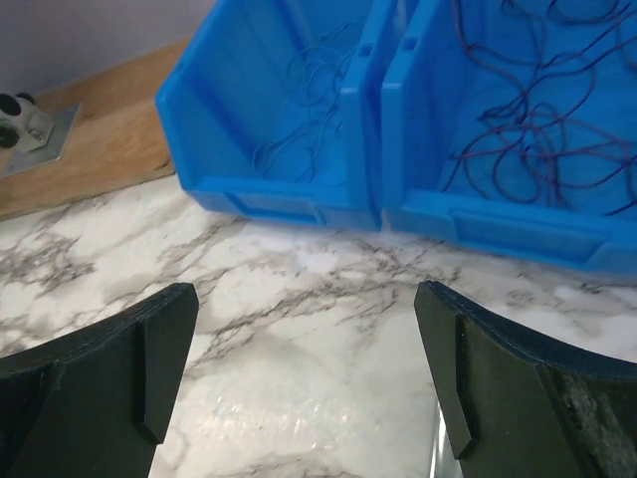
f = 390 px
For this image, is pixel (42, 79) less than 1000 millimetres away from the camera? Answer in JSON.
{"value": true}
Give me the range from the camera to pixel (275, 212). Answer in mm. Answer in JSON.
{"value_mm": 290}
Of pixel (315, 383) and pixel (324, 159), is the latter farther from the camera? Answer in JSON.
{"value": true}
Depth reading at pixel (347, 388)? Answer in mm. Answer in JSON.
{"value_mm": 241}
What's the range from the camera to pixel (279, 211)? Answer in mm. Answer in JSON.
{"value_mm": 288}
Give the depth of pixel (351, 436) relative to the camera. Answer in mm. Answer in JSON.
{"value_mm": 228}
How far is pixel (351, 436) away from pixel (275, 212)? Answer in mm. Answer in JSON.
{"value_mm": 158}
